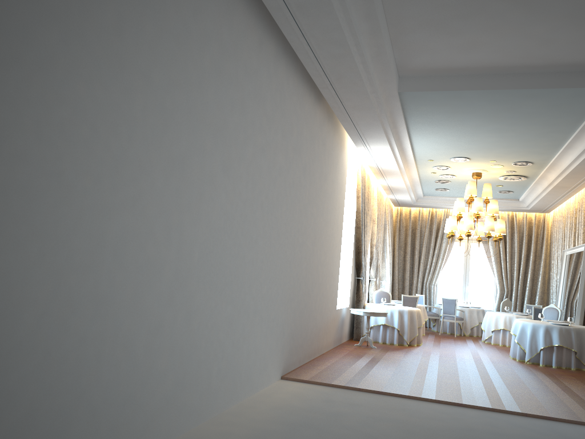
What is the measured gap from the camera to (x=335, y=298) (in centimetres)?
1014

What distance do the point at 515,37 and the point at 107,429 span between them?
6.17 m

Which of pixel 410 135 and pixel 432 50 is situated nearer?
pixel 432 50

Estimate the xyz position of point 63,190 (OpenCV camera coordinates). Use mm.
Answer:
(-1296, -163, 2869)

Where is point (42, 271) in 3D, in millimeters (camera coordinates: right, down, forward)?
(-1357, 284, 2750)

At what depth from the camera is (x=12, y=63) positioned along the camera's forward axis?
98.2 inches

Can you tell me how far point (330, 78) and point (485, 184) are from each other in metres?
7.12

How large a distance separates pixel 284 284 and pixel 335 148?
349 cm

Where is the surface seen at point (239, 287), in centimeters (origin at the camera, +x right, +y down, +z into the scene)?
(-56, 73, 539)

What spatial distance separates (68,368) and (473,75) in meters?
6.74

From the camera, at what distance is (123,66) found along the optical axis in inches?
131

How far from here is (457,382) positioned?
7.61 metres

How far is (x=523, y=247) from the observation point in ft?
54.2

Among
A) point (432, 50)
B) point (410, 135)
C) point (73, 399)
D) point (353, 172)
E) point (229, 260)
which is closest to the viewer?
point (73, 399)

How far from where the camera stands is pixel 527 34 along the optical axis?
6210mm

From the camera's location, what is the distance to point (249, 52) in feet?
17.4

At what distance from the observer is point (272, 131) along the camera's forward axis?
6.11 m

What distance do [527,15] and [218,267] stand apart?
4489mm

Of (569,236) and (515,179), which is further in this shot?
(569,236)

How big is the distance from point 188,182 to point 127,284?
3.60 ft

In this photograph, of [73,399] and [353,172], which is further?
[353,172]

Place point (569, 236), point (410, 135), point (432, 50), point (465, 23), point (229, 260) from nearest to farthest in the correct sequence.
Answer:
point (229, 260), point (465, 23), point (432, 50), point (410, 135), point (569, 236)

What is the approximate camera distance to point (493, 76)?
742cm
